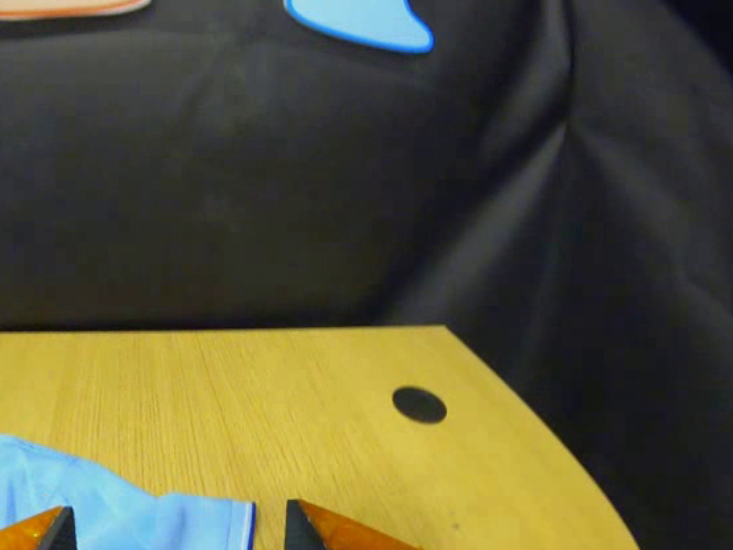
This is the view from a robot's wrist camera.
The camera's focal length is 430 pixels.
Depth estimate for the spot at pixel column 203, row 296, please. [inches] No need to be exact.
15 in

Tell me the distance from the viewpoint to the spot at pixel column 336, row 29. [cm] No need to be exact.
34 cm

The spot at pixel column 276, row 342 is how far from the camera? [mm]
403 mm

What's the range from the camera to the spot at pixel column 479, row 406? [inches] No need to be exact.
16 in

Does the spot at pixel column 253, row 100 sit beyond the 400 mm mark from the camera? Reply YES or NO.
NO

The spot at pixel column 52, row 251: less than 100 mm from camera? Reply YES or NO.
NO

